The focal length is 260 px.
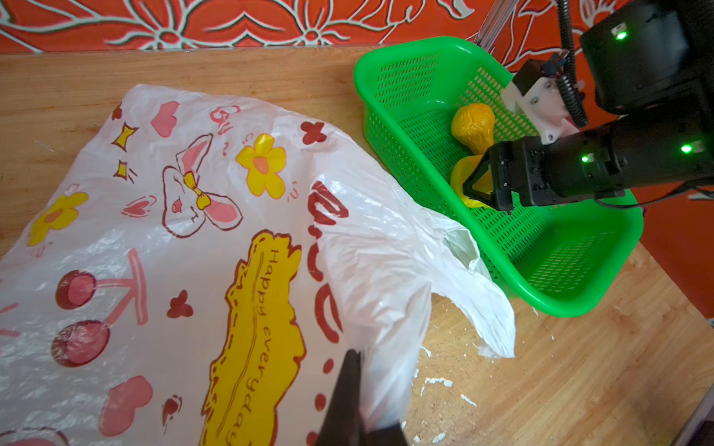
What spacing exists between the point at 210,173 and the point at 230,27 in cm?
32.9

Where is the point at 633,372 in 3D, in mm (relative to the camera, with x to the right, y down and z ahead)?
(358, 182, 337)

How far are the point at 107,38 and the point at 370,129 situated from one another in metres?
0.39

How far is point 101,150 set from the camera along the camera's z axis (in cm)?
25.3

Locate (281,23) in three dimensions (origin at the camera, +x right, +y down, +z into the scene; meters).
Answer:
(-0.131, -0.325, 0.448)

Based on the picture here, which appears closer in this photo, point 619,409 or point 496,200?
point 496,200

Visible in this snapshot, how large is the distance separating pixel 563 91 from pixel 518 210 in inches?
9.25

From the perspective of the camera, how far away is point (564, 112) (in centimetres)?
23.0

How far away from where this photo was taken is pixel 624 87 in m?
0.17

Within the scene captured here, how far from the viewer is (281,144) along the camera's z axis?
0.21 meters

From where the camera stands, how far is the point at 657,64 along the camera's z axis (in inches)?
6.19

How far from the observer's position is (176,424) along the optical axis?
19.9 cm

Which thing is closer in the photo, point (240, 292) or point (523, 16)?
point (240, 292)

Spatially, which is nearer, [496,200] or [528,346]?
[496,200]

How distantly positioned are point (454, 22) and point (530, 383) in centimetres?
66.9

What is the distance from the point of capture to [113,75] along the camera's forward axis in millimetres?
361

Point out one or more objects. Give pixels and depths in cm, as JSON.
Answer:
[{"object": "plastic bag", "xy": [226, 189], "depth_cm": 22.8}]

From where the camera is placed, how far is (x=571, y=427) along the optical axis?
29.2 cm
